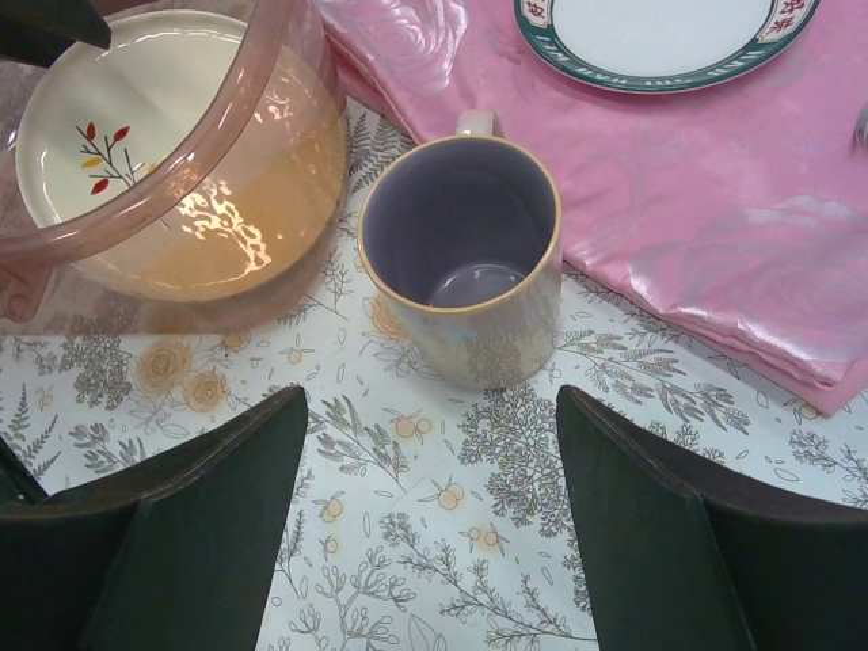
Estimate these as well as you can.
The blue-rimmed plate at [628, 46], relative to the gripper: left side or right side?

For the blue-rimmed plate, it's right.

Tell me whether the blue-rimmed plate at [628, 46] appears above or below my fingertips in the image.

The blue-rimmed plate at [628, 46] appears above the fingertips in the image.

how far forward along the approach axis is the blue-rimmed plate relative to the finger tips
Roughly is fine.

Something like 0.31 m.

